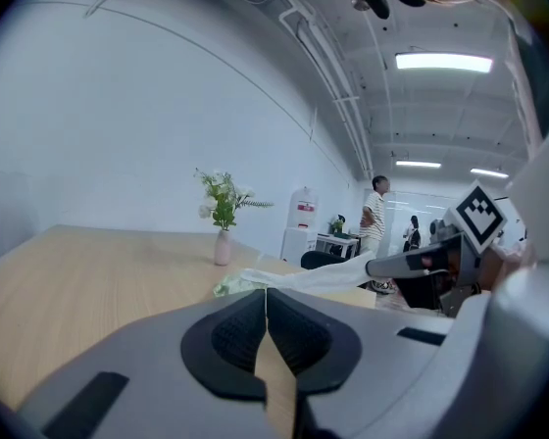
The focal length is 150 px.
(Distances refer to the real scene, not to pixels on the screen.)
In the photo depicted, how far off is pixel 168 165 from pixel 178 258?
0.594m

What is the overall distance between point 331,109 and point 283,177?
204.4cm

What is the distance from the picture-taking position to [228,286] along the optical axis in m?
0.269

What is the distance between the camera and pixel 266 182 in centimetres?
136.8

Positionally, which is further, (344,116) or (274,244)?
(344,116)

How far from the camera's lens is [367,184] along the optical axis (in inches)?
170.31

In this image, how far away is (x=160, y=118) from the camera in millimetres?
612

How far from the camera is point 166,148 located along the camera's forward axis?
0.681 metres

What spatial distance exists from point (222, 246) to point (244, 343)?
0.437m

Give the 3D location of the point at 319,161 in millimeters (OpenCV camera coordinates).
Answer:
(705, -916, 2193)

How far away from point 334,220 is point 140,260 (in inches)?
127.16

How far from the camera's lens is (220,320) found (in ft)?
0.205

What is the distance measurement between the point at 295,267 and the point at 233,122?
1.104 meters

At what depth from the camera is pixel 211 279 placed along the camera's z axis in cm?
36.6

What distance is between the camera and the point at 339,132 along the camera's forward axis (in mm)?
2787

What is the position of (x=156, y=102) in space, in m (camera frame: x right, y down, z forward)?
(-0.670, -0.683, 0.565)

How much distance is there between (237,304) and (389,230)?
523.3cm

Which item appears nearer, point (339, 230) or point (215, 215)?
point (215, 215)

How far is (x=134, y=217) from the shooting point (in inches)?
23.81

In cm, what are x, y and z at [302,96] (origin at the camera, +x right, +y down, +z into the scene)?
(39.6, -167.0, 165.5)

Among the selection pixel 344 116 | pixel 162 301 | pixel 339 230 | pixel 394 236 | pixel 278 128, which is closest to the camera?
pixel 162 301

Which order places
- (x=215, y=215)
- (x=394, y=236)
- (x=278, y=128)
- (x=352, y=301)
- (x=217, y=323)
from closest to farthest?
(x=217, y=323) → (x=352, y=301) → (x=215, y=215) → (x=278, y=128) → (x=394, y=236)

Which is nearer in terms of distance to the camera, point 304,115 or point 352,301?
point 352,301
